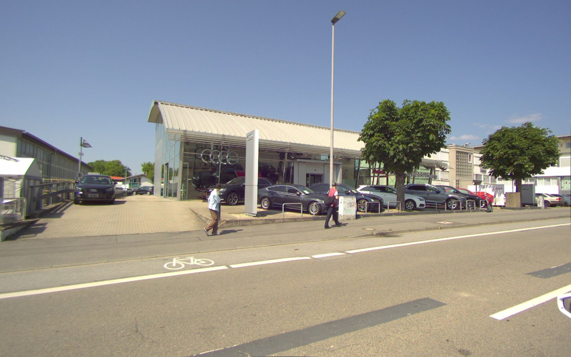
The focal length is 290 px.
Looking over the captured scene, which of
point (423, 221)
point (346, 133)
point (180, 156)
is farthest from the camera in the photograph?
point (346, 133)

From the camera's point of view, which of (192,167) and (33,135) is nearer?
(33,135)

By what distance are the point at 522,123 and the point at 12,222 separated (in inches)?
1254

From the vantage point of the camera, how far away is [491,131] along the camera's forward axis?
82.3 feet

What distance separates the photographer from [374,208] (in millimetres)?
16601

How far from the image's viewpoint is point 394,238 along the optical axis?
9134 mm

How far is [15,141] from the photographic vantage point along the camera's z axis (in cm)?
1816

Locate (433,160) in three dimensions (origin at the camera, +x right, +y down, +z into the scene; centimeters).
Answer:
(1494, -197, 3006)

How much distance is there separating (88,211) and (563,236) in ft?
57.7

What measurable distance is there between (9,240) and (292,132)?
19062mm

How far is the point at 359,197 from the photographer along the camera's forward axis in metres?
16.3

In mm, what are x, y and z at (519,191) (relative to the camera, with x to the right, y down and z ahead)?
(20597, 925, 25971)

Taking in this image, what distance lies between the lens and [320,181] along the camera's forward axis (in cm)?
2310

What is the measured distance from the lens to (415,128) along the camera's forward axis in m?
16.2

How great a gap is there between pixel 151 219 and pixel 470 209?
748 inches

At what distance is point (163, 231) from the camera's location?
398 inches

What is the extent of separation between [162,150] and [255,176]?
660 inches

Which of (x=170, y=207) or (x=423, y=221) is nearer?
(x=423, y=221)

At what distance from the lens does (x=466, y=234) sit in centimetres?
974

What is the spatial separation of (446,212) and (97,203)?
1907 cm

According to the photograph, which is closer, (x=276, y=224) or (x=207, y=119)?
(x=276, y=224)

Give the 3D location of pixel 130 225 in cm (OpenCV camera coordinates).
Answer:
(-572, 158, 1065)

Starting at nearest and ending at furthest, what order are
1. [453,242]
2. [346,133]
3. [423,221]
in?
[453,242], [423,221], [346,133]
